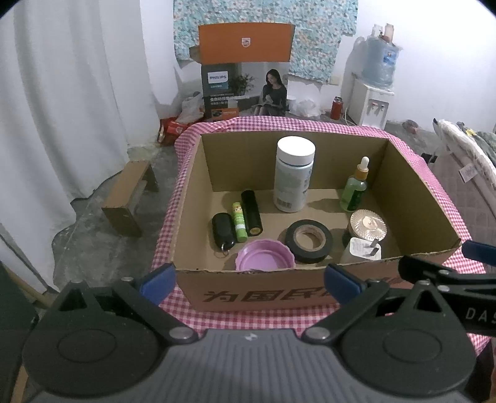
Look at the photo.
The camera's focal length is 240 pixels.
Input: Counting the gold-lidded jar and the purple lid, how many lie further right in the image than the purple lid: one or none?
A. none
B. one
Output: B. one
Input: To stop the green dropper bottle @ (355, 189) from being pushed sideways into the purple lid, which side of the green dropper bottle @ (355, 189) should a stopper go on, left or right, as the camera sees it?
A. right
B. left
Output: B. left
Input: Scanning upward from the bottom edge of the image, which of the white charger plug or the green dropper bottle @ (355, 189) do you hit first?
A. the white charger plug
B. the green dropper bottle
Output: A. the white charger plug
